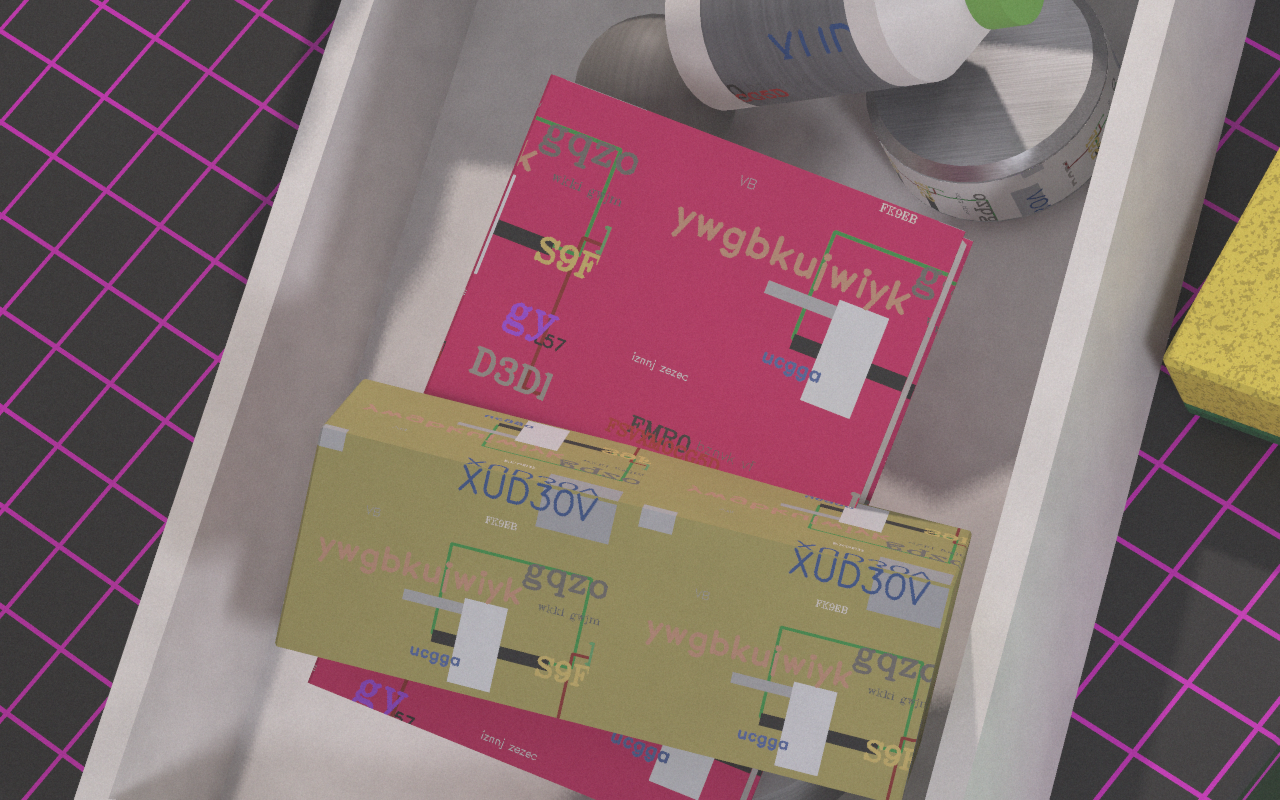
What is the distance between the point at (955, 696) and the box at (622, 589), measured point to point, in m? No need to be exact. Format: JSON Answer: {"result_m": 0.1}
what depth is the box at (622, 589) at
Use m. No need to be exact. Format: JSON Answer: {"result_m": 1.8}
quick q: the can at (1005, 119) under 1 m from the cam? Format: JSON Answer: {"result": false}
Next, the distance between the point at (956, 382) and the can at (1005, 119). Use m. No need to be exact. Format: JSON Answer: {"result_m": 0.1}
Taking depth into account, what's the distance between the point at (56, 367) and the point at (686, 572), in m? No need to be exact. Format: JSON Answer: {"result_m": 0.4}
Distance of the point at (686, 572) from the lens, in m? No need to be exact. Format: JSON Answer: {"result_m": 1.8}
